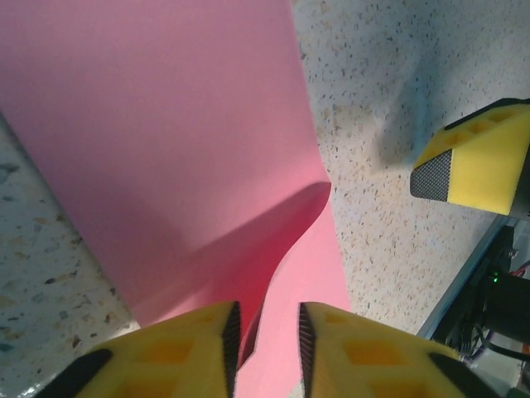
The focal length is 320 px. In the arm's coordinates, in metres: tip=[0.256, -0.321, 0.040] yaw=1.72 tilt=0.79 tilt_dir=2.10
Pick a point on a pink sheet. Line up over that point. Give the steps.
Pink sheet: pixel (159, 112)
Spot straight below the gripper: (213, 283)
Gap right in the picture ≈ -0.017 m
Gap up in the picture ≈ 0.058 m
Picture right, in the arm's axes = (cos(yaw), sin(yaw)) = (cos(1.72), sin(1.72)) = (-0.149, 0.989)
Picture up, in the arm's axes = (-sin(yaw), cos(yaw)) = (-0.989, -0.149)
Move = gap right × picture right + gap up × picture up = -0.017 × (-0.149, 0.989) + 0.058 × (-0.989, -0.149) = (-0.055, -0.025) m
Target = tip + move = (0.256, -0.321) + (-0.055, -0.025) = (0.201, -0.346) m
Distance to move = √((-0.055)² + (-0.025)²) = 0.060 m
Lined up before the move (within 0.02 m)? 0.060 ≥ 0.02, so no
